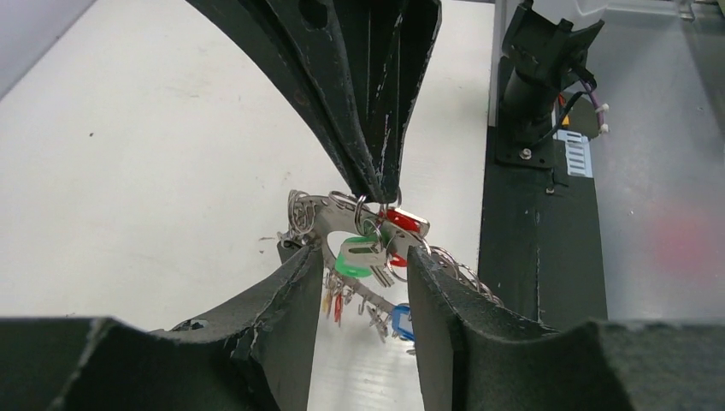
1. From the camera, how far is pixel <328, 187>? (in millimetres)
446 millimetres
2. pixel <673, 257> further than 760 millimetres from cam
No
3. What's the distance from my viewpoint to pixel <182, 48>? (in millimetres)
585 millimetres
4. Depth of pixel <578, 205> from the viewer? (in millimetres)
423 millimetres
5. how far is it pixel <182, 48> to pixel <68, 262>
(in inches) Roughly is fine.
14 inches
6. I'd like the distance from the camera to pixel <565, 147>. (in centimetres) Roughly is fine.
46 centimetres
